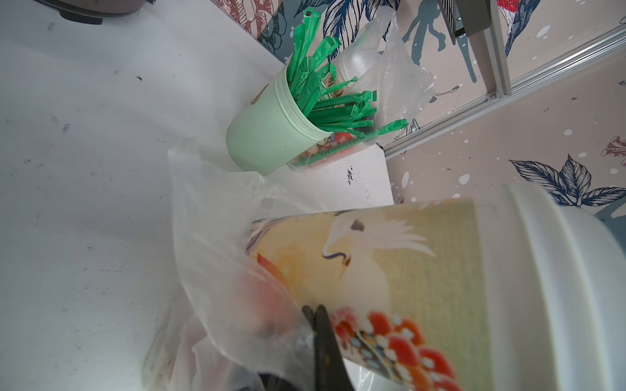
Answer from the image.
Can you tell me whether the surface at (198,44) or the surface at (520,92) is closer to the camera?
the surface at (198,44)
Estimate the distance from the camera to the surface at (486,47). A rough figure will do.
~23 in
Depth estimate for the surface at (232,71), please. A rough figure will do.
~17 in
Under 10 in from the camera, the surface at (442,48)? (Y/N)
N
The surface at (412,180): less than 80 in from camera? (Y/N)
Y
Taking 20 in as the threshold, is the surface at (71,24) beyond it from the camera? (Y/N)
N
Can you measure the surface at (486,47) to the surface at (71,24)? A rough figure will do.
~32 in
